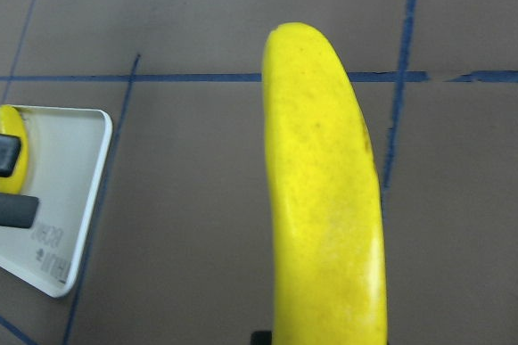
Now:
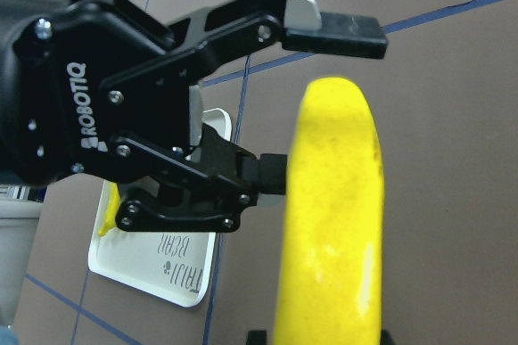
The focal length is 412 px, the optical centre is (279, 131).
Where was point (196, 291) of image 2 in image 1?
[64, 282]
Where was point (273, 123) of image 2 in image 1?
[150, 137]
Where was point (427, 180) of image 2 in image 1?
[261, 220]
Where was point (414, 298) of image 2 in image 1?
[236, 315]
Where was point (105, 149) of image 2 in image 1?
out of view
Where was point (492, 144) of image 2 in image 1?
hidden
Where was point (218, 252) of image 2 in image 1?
[88, 249]
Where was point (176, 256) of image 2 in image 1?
[49, 245]
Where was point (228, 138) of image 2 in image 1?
[108, 140]
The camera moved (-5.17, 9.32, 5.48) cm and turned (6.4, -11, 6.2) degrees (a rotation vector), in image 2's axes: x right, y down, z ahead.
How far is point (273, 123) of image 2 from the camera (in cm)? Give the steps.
Match in image 1: (150, 137)
Lens distortion: small
Without the rotation = (150, 137) rotated by (-6.4, 11, -6.2) degrees = (236, 192)
Disparity in y = 192 - 123 = 69 px
Pixels from centre = 192 - 131 = 61 px
Depth = (focal length × move down - pixels from centre × move ahead) / disparity = (412 × 9.32 - 61 × 5.48) / 69 = (3839.84 - 334.28) / 69 = 3505.56 / 69 = 50.8 cm
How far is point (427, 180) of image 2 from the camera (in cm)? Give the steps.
Match in image 1: (261, 220)
Lens distortion: small
Without the rotation = (261, 220) rotated by (-6.4, 11, -6.2) degrees = (354, 268)
Disparity in y = 268 - 180 = 88 px
Pixels from centre = 268 - 131 = 137 px
Depth = (focal length × move down - pixels from centre × move ahead) / disparity = (412 × 9.32 - 137 × 5.48) / 88 = (3839.84 - 750.76) / 88 = 3089.08 / 88 = 35.1 cm
